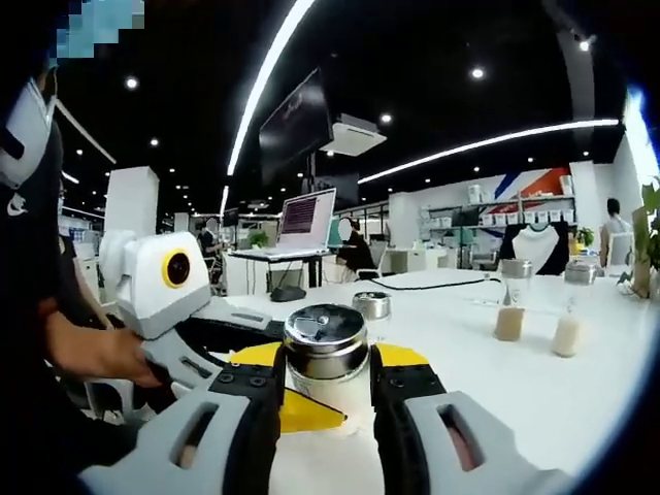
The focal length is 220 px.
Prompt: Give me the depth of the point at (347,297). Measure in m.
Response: 0.580 m

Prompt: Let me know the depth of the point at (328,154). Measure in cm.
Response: 387.7 cm

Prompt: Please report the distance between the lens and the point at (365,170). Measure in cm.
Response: 509.9 cm

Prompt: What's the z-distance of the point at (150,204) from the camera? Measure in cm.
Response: 362.5 cm

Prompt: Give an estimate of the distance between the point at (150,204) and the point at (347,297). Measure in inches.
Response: 204.4 in

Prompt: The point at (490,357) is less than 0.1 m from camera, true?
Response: No

